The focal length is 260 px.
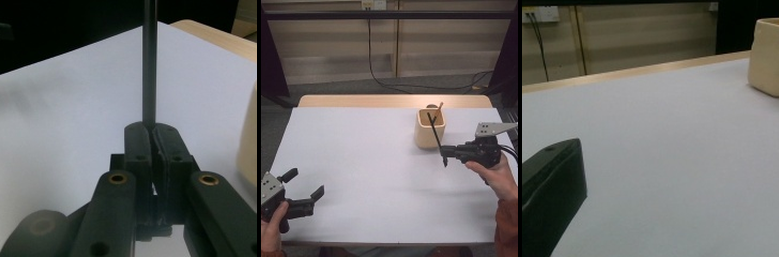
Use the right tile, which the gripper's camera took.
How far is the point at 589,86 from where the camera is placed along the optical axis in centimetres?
44.3

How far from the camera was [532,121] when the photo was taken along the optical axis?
35.0 centimetres

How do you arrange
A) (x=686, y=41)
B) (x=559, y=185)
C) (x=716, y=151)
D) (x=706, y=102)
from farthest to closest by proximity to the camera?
(x=686, y=41)
(x=706, y=102)
(x=716, y=151)
(x=559, y=185)

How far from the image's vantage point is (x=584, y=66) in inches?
60.83

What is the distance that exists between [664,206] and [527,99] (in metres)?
0.284

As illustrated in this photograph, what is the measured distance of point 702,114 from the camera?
36.2 cm

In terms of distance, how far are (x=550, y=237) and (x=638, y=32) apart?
164.8cm

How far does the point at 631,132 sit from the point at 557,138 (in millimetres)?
86

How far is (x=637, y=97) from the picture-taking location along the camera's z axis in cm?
40.9

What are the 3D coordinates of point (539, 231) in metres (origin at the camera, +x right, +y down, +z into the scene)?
(-0.027, 0.025, 0.066)

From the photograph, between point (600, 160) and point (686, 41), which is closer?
point (600, 160)

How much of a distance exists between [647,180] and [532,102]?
0.778 feet

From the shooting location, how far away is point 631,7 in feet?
4.962

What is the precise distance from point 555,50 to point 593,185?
4.409ft

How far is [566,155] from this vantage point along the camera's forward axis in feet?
0.261

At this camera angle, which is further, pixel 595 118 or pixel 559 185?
pixel 595 118

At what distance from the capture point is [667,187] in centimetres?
24.2

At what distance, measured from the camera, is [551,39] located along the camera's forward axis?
1395mm

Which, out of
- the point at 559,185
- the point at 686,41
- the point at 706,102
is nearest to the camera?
the point at 559,185

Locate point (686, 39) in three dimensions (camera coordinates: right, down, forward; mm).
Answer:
(251, -620, 1774)

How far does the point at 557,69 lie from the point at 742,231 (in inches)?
57.55

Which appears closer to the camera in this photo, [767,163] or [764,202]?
[764,202]

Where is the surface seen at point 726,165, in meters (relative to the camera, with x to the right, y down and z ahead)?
(0.081, 0.039, 0.266)
